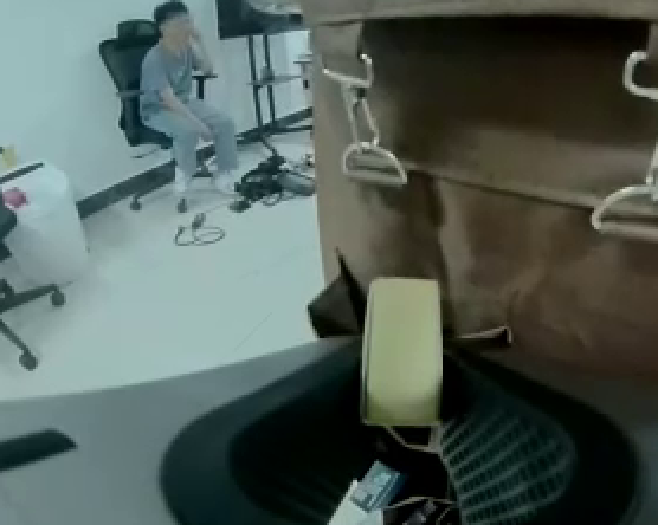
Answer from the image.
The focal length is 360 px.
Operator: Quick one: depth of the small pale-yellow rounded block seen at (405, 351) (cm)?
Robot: 10 cm
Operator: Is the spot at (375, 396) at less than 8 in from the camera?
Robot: Yes
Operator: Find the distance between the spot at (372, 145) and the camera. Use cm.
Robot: 14 cm
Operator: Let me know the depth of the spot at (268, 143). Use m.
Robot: 3.25 m
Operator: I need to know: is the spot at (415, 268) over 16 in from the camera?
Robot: No
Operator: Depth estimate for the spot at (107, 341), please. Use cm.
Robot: 163 cm
